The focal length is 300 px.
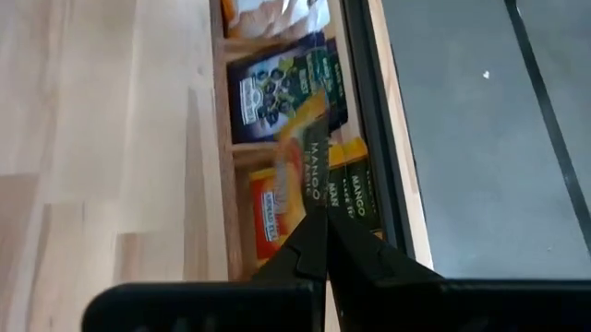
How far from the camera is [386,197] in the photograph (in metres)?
0.222

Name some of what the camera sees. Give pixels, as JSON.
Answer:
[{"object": "green-and-orange sachet", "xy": [314, 166]}]

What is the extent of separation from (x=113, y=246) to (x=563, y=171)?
168.6cm

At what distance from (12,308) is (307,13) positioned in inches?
10.14

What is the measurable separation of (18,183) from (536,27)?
209.4 cm

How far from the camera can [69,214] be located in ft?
0.646

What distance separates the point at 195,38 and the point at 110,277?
0.635 feet

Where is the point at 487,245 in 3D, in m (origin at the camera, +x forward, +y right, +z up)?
(1.128, 0.711, -0.298)

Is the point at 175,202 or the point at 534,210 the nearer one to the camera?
the point at 175,202

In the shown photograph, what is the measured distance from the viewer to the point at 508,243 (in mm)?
1147

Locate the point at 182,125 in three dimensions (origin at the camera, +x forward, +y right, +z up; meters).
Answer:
(0.228, -0.091, 0.032)

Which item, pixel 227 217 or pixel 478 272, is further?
pixel 478 272

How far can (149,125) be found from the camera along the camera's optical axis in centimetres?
22.3

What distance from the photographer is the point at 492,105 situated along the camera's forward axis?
1336 mm

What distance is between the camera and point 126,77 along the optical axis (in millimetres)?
231

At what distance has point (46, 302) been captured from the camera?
18.1 centimetres

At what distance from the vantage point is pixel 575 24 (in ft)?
5.247

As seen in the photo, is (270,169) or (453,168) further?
(453,168)
